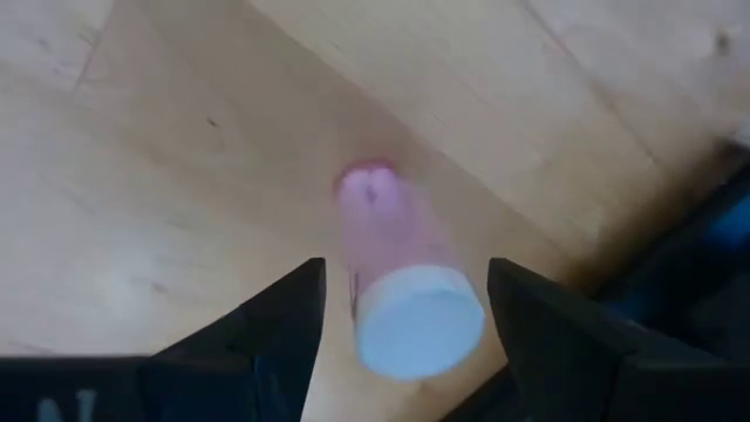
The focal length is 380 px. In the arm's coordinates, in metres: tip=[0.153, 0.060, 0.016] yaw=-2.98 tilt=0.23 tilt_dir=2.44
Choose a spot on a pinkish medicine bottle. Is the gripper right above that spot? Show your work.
Pinkish medicine bottle: at (403, 287)
Going straight down, the gripper lands at: (395, 222)
Offset right in the picture: about -0.008 m, after correcting for the viewing angle (in raw pixels, the point is right of the landing spot)
Offset up in the picture: about 0.017 m, after correcting for the viewing angle (in raw pixels, the point is below the landing spot)
Picture right, in the arm's axes = (cos(yaw), sin(yaw)) = (cos(-2.98), sin(-2.98)) = (-0.987, -0.161)
Picture up, in the arm's axes = (-sin(yaw), cos(yaw)) = (0.161, -0.987)
Move = offset right * picture right + offset up * picture up = -0.008 * (-0.987, -0.161) + 0.017 * (0.161, -0.987) = (0.011, -0.015) m
New position = tip + move = (0.153, 0.060) + (0.011, -0.015) = (0.164, 0.045) m
Length of the move = sqrt(0.011^2 + (-0.015)^2) = 0.019 m
Lined up (within 0.02 m)? 0.019 < 0.02, so yes
